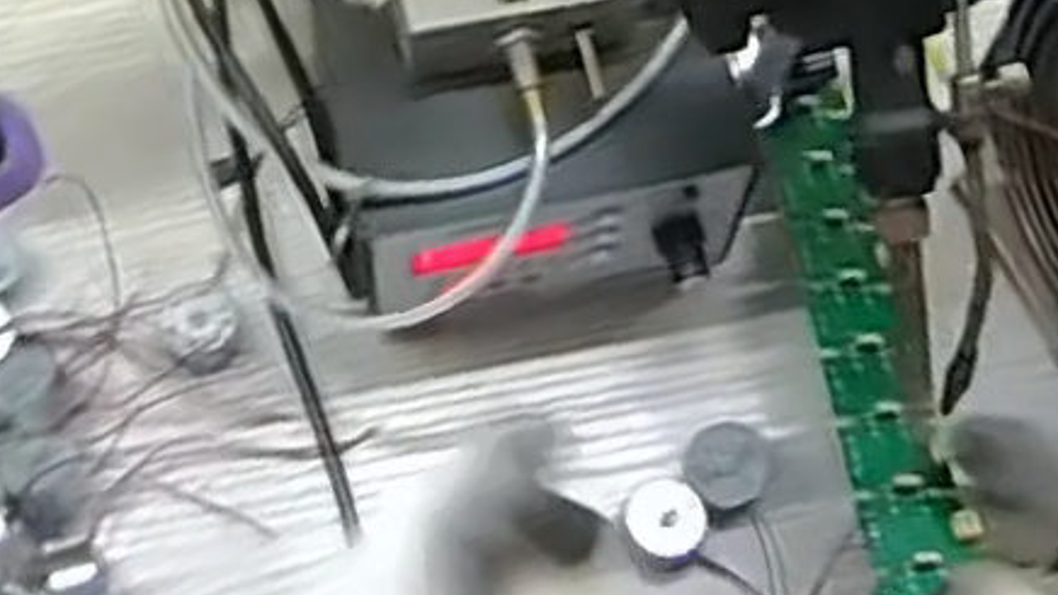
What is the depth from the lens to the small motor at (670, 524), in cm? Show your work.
Edge pixels: (665, 477), (665, 571)
True span across the view ≈ 2.7 cm
Span in pixels = 571 - 477 = 94 px
Focal length ≈ 1490 px
Distance = focal length * true span / span in pixels = 1490 * 2.7 / 94 = 42.8 cm
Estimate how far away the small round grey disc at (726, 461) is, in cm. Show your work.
Edge pixels: (726, 421), (726, 513)
True span across the view ≈ 2.7 cm
Span in pixels = 513 - 421 = 92 px
Distance = focal length * true span / span in pixels = 1490 * 2.7 / 92 = 43.7 cm
